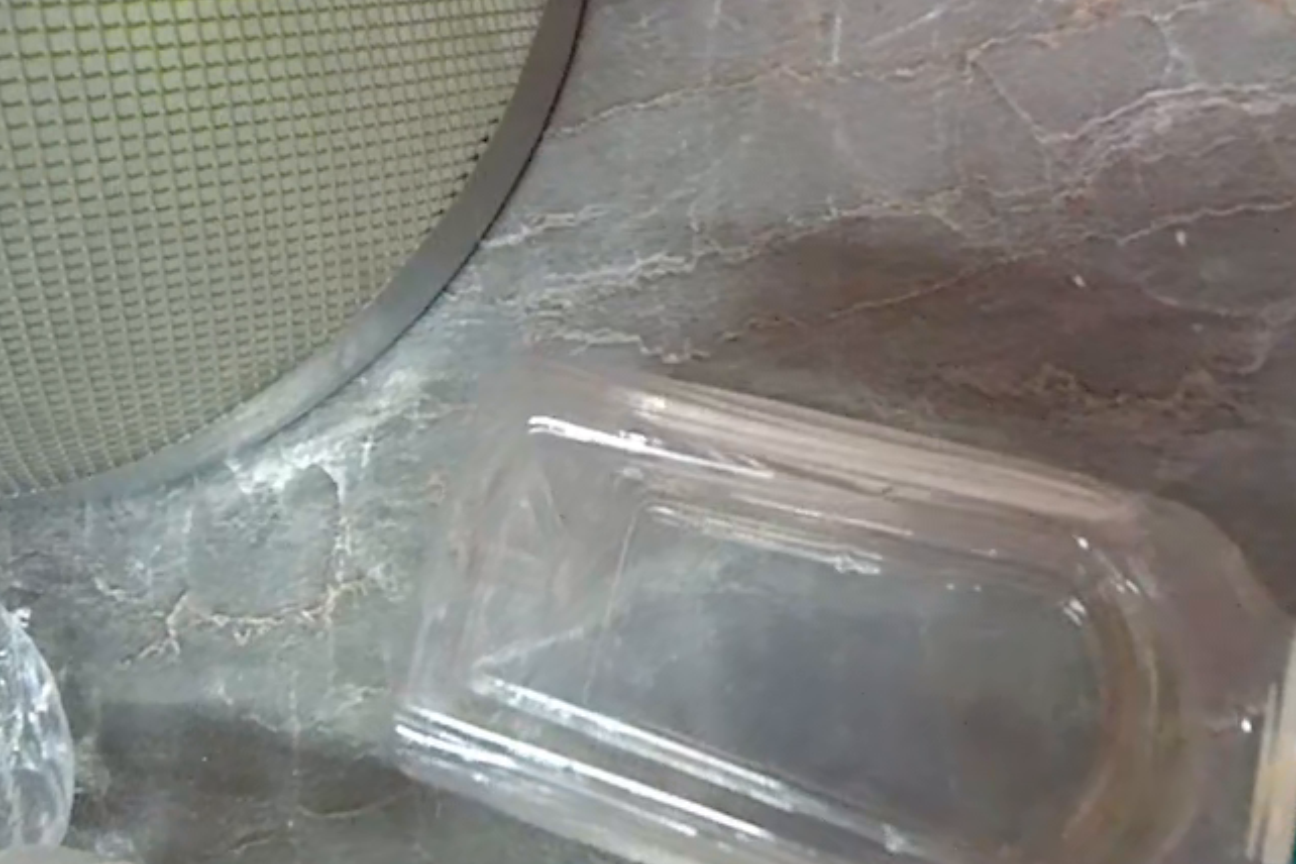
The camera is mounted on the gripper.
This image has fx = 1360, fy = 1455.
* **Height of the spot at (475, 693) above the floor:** 6.0cm
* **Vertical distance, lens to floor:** 22.7cm
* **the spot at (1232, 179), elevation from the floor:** 0.0cm
